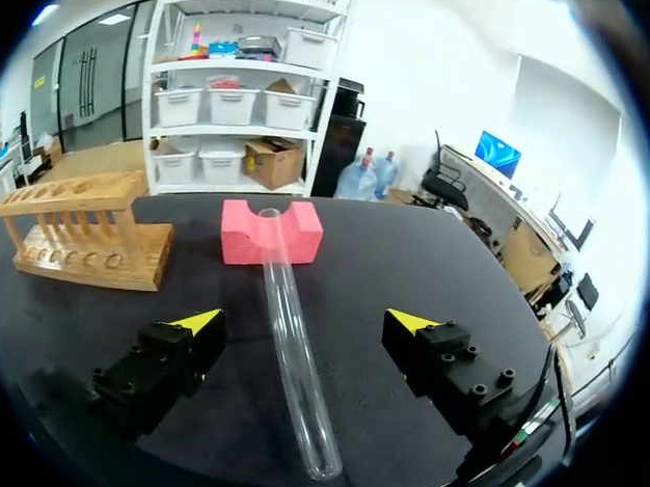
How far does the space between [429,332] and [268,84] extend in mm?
1740

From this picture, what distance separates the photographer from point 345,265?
8.30 inches

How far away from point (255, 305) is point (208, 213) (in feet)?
0.410

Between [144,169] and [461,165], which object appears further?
[461,165]

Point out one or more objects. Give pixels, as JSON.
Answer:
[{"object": "test tube", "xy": [296, 357]}]

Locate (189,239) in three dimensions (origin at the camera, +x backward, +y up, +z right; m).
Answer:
(-0.179, 0.003, -0.127)

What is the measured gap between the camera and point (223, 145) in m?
1.255

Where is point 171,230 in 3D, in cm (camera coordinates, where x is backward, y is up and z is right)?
(-16.5, 1.1, -13.9)

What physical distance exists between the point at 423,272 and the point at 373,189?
138.5 cm

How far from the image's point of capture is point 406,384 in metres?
0.131

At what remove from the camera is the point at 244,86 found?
3.676ft

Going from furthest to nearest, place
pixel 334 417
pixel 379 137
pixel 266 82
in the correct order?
pixel 379 137 → pixel 266 82 → pixel 334 417

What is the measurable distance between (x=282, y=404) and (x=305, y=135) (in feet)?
4.574

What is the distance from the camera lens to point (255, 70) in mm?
1145

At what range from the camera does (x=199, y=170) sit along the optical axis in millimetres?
1263

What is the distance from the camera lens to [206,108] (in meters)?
1.068

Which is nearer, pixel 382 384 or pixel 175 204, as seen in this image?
pixel 382 384

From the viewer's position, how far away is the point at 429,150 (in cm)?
213.3
